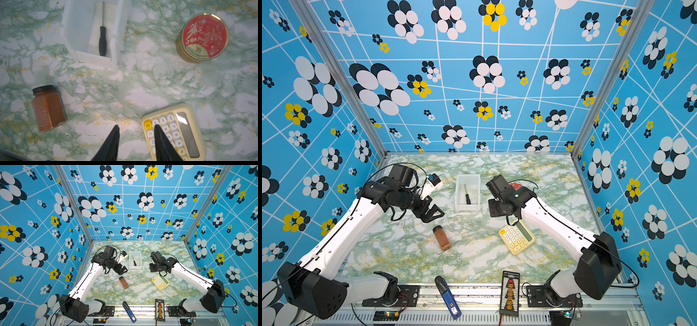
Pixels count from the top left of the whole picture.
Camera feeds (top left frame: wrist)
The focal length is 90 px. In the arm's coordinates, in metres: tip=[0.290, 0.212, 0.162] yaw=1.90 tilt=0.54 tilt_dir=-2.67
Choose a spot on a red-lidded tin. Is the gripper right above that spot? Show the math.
Red-lidded tin: at (202, 37)
Going straight down, the gripper lands at: (138, 101)
Gap right in the picture ≈ 0.143 m
Gap up in the picture ≈ 0.139 m
Picture right, in the arm's axes = (cos(yaw), sin(yaw)) = (cos(1.90), sin(1.90)) = (-0.323, 0.946)
Picture up, in the arm's axes = (-sin(yaw), cos(yaw)) = (-0.946, -0.323)
Move = gap right * picture right + gap up * picture up = 0.143 * (-0.323, 0.946) + 0.139 * (-0.946, -0.323) = (-0.178, 0.090) m
Goal = tip + move = (0.290, 0.212) + (-0.178, 0.090) = (0.112, 0.302) m
Length of the move = sqrt((-0.178)^2 + 0.090^2) = 0.199 m
Lined up (within 0.02 m)? 0.199 >= 0.02, so no
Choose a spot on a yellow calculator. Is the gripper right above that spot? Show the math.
Yellow calculator: at (173, 132)
Going straight down, the gripper lands at: (138, 101)
Gap right in the picture ≈ 0.080 m
Gap up in the picture ≈ -0.062 m
Picture right, in the arm's axes = (cos(yaw), sin(yaw)) = (cos(1.90), sin(1.90)) = (-0.323, 0.946)
Picture up, in the arm's axes = (-sin(yaw), cos(yaw)) = (-0.946, -0.323)
Move = gap right * picture right + gap up * picture up = 0.080 * (-0.323, 0.946) + (-0.062) * (-0.946, -0.323) = (0.033, 0.096) m
Goal = tip + move = (0.290, 0.212) + (0.033, 0.096) = (0.323, 0.308) m
Length of the move = sqrt(0.033^2 + 0.096^2) = 0.102 m
Lined up (within 0.02 m)? 0.102 >= 0.02, so no
